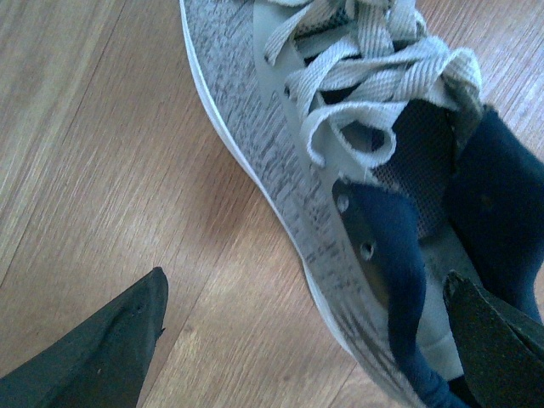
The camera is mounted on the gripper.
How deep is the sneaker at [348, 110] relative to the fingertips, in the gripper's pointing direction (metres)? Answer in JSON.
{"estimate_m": 0.012}

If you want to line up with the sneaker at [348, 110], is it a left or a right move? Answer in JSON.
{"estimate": "right"}

